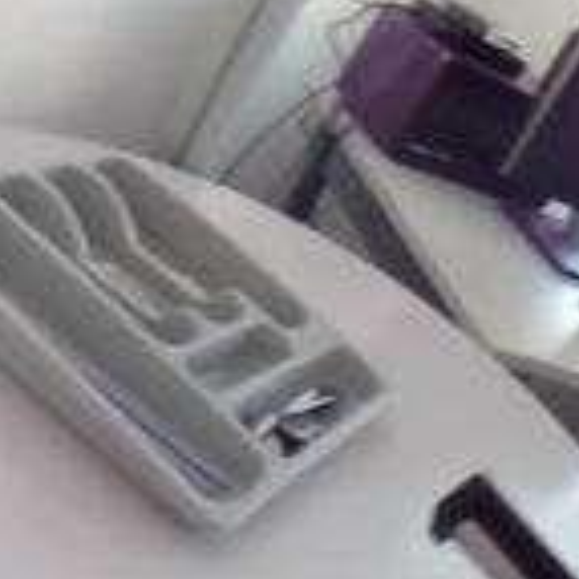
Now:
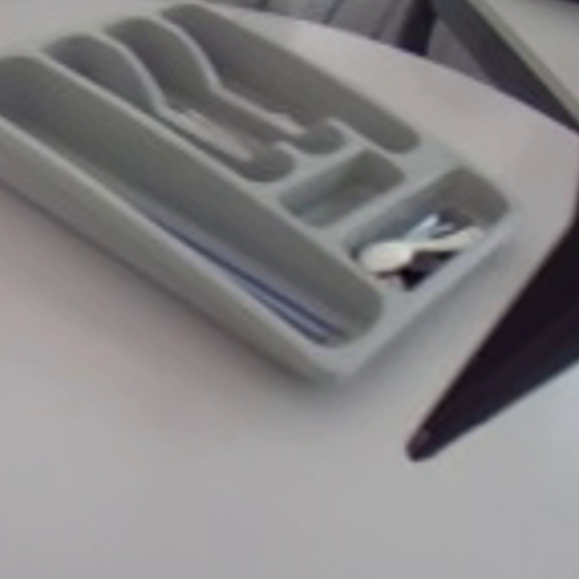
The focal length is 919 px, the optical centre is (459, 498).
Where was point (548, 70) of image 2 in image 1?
[424, 250]
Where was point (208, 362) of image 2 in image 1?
[112, 503]
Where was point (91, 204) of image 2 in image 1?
[23, 345]
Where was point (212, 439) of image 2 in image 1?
[113, 573]
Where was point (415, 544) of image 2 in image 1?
out of view
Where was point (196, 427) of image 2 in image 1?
[100, 561]
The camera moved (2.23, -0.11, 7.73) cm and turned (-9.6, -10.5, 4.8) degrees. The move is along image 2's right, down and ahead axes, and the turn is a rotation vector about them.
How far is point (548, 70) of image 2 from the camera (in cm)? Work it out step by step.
Match in image 1: (424, 250)
Lens distortion: too large to triangulate
Estimated depth: about 104.0 cm
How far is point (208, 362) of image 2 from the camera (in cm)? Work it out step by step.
Match in image 1: (112, 503)
Lens distortion: too large to triangulate
Estimated depth: about 49.9 cm
